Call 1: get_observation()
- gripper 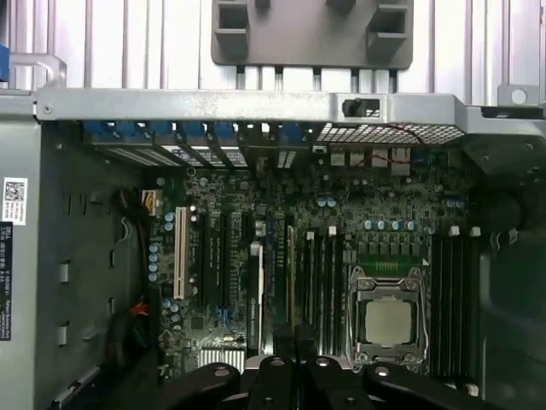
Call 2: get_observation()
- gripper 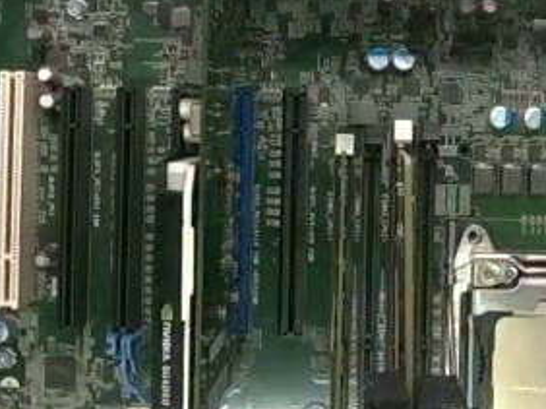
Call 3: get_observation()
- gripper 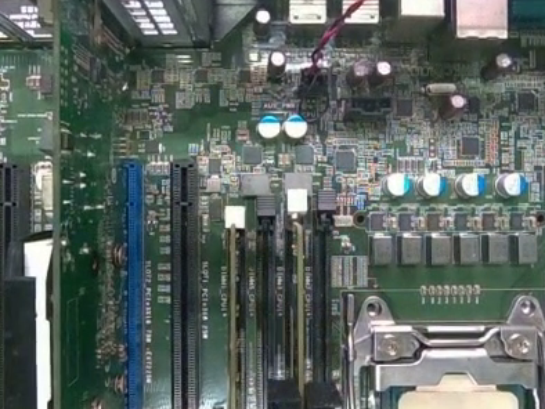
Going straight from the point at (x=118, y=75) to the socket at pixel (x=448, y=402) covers 15.8 cm.
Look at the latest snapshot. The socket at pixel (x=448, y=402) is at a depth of 19.3 cm.
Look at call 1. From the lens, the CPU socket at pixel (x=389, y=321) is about 31.9 cm away.
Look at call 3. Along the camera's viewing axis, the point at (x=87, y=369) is 14.6 cm out.
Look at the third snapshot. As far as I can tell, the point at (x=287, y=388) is 15.5 cm from the camera.
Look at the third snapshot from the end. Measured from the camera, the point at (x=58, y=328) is 20.3 cm away.
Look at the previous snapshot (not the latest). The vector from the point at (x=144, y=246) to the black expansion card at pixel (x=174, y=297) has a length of 7.2 cm.
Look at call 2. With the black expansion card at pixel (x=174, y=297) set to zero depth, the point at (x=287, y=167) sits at 5.7 cm.
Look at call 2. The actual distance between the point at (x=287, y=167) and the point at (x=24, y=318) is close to 11.5 cm.
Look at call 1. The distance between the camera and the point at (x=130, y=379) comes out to 24.7 cm.
